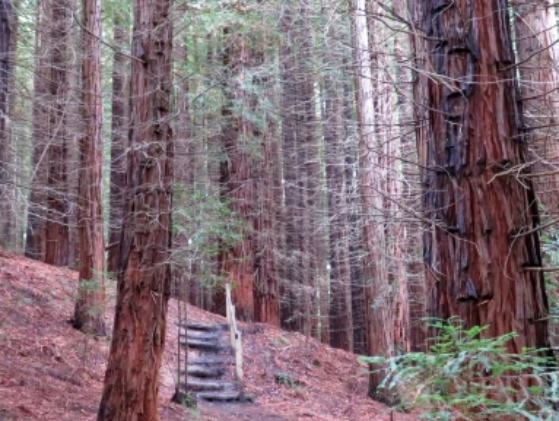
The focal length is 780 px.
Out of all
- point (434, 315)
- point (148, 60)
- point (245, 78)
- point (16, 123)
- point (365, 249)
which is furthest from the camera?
point (365, 249)

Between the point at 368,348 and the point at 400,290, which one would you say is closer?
the point at 400,290

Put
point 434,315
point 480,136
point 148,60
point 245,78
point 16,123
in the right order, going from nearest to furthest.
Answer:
1. point 480,136
2. point 434,315
3. point 148,60
4. point 16,123
5. point 245,78

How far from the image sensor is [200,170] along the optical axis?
18.3 metres

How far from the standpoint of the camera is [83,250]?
13.3 m

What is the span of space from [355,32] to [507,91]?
25.5 ft

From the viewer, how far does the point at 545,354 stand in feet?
14.6

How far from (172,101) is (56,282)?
8330 mm

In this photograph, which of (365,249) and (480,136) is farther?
(365,249)

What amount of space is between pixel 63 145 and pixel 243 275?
494cm

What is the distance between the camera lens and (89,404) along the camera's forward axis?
32.9 ft

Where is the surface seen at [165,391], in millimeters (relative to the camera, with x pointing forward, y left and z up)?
(12725, 1851, -2953)

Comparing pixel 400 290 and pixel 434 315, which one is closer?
pixel 434 315

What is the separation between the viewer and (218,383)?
1318 centimetres

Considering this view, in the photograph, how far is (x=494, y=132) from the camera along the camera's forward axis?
479cm

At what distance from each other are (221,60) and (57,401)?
359 inches

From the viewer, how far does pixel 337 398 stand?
48.7ft

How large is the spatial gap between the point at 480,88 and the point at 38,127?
8193mm

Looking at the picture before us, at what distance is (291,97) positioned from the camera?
70.1ft

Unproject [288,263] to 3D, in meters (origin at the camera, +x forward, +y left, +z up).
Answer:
(22.05, -0.27, -1.52)

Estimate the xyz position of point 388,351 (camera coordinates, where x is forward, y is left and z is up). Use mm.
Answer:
(11915, -1706, -2190)

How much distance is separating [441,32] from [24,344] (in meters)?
9.01

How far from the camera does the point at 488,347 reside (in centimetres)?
318
